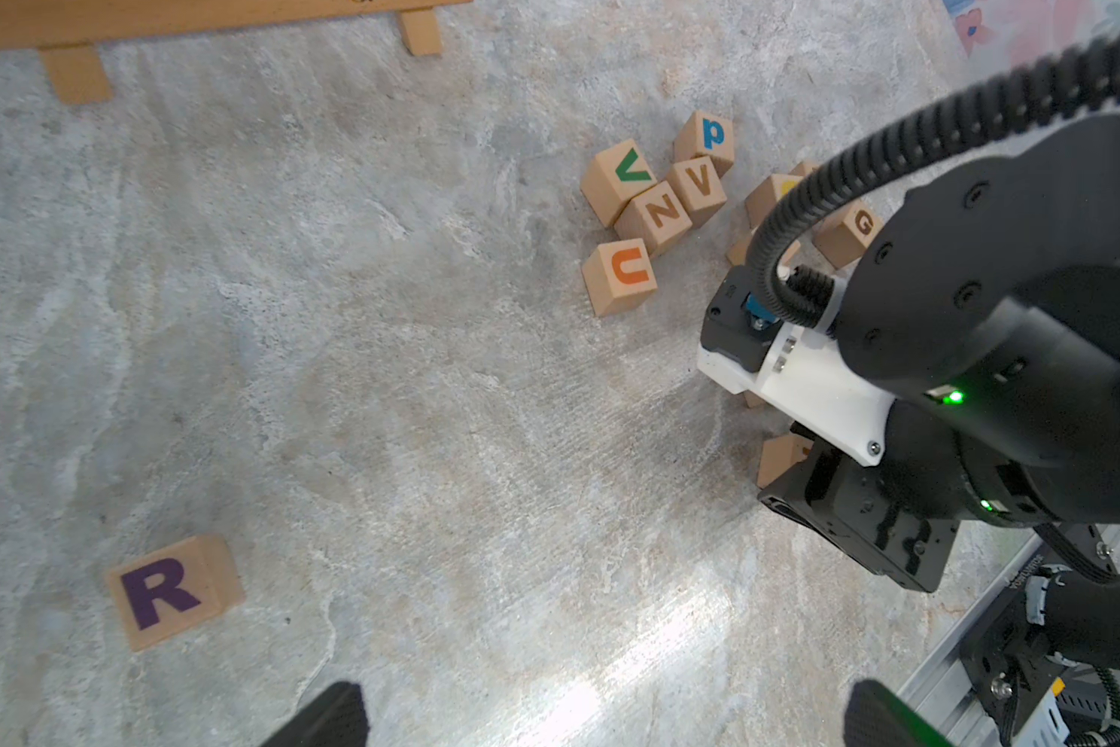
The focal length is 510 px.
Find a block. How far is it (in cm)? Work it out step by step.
Position in the image: (175, 588)
Opposite edges: (159, 551), (191, 626)
Apparent size = sqrt((191 - 159)**2 + (626 - 551)**2) = 82 px
True size ~ 2.9 cm
Depth = focal length * true size / apparent size = 510 * 2.9 / 82 = 18.0 cm
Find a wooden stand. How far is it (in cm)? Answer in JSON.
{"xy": [50, 7], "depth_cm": 18.2}
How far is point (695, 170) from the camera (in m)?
0.31
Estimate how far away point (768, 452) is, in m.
0.32
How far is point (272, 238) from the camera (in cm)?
24.5
